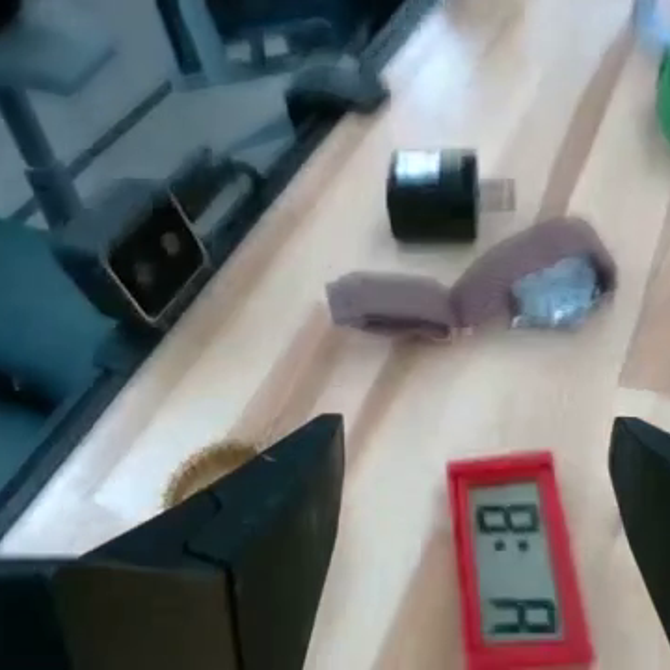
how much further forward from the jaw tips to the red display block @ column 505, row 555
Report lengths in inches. 1.9 in
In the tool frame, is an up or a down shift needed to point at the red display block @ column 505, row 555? Down
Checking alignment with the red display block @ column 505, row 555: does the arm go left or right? Right
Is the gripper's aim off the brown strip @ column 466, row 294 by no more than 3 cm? Yes
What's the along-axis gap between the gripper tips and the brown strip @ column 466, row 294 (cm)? 13.5 cm
